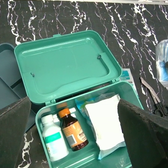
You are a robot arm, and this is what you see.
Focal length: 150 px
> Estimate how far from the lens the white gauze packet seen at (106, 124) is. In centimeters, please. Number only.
35.5
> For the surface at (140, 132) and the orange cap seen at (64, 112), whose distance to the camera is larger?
orange cap seen at (64, 112)
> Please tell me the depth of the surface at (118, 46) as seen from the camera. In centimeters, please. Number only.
51.4
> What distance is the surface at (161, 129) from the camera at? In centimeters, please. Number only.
7.7
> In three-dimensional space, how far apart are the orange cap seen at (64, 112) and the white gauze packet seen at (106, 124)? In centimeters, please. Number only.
10.3
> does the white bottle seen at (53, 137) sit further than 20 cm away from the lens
Yes
